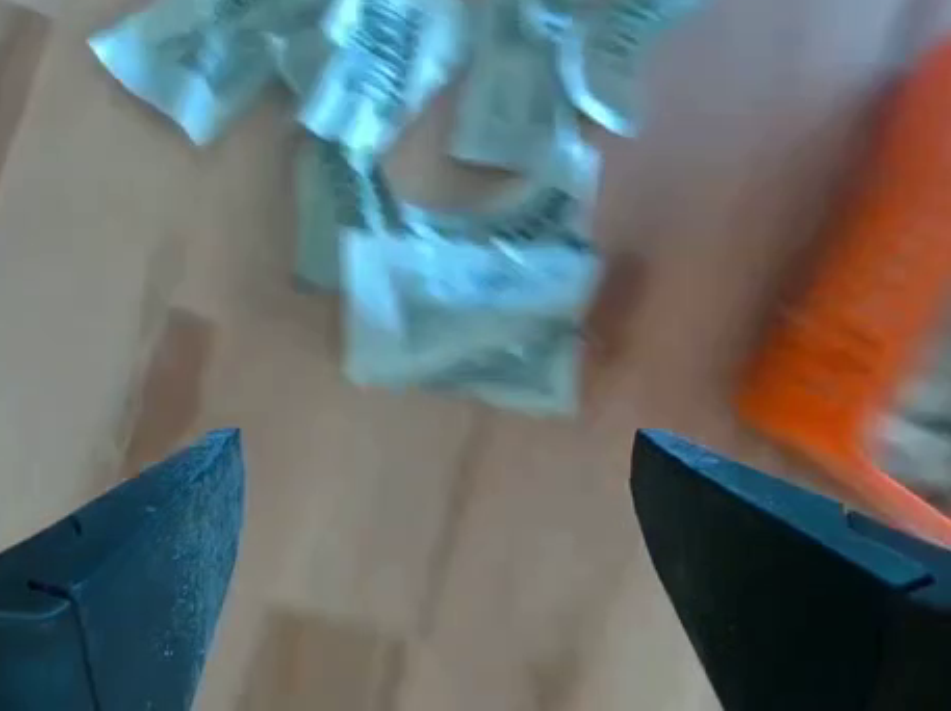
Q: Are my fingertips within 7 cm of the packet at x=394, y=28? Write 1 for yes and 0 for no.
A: 0
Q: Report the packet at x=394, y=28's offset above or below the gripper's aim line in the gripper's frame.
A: up by 6.9 cm
